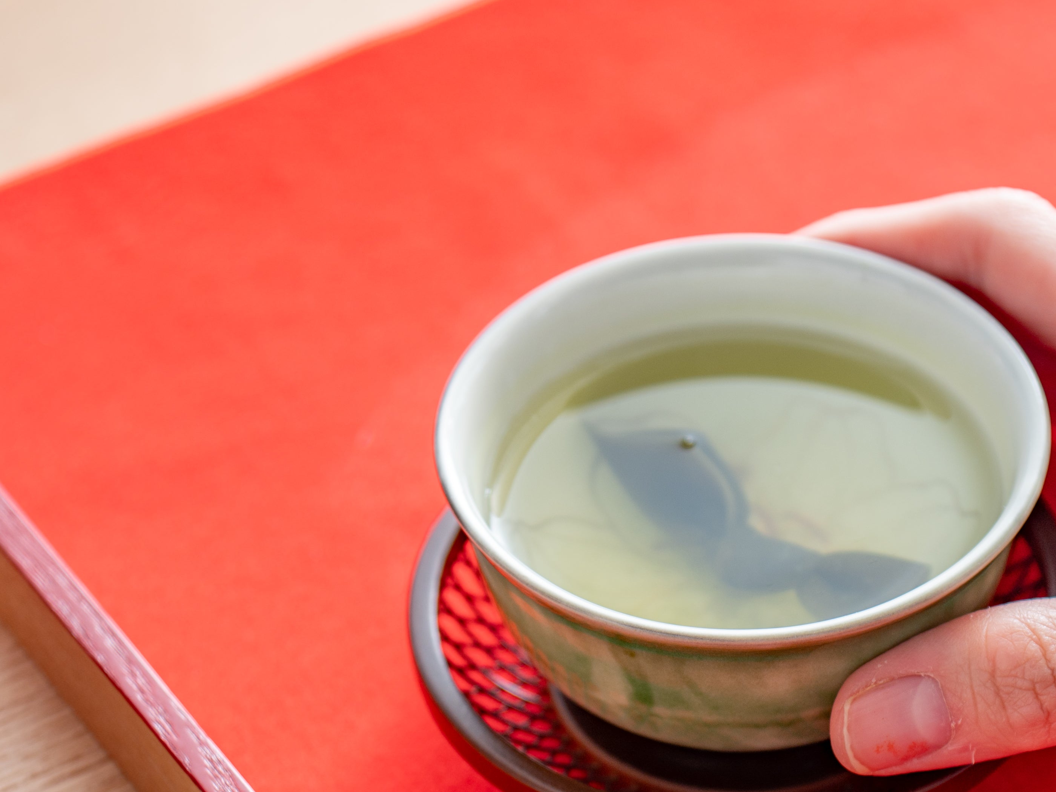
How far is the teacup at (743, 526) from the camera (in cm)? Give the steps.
Edge pixels: (434, 453), (1048, 453)
True size ≈ 9.6 cm
Size in pixels = 1048 − 434 = 614 px
Focal length ≈ 4150 px
Depth = focal length × true size ÷ size in pixels = 4150 × 9.6 ÷ 614 = 64.9 cm
